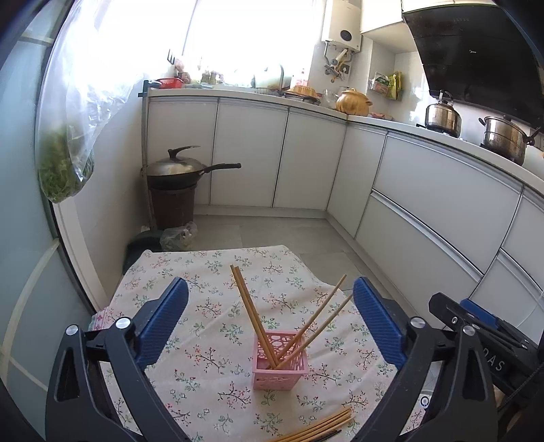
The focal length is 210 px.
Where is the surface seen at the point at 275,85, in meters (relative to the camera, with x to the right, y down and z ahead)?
(0.029, -1.023, 1.326)

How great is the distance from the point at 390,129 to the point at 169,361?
1.186 metres

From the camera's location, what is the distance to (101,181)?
54.7 cm

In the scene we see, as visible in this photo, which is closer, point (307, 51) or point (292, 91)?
point (292, 91)

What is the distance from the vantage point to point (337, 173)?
4.400 ft

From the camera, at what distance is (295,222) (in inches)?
56.58

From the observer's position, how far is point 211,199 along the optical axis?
126.1 cm

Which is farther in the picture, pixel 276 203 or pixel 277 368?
pixel 276 203

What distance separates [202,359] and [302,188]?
3.961ft

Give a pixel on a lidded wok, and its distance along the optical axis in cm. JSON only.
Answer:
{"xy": [180, 170], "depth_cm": 84.9}

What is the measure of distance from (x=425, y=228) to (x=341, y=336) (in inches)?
23.42

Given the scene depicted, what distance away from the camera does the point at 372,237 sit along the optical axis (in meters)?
1.011

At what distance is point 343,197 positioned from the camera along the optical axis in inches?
50.56

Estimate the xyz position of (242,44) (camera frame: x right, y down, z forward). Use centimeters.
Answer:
(-24.5, -148.4, 126.2)

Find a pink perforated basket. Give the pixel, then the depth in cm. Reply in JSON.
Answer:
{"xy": [281, 373], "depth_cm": 22.8}

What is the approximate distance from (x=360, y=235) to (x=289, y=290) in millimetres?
777

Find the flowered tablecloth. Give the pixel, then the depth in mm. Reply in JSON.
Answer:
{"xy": [204, 374], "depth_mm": 282}

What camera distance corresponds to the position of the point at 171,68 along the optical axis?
110.8 centimetres

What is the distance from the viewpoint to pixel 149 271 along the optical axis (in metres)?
0.468

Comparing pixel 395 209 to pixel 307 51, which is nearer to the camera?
pixel 395 209
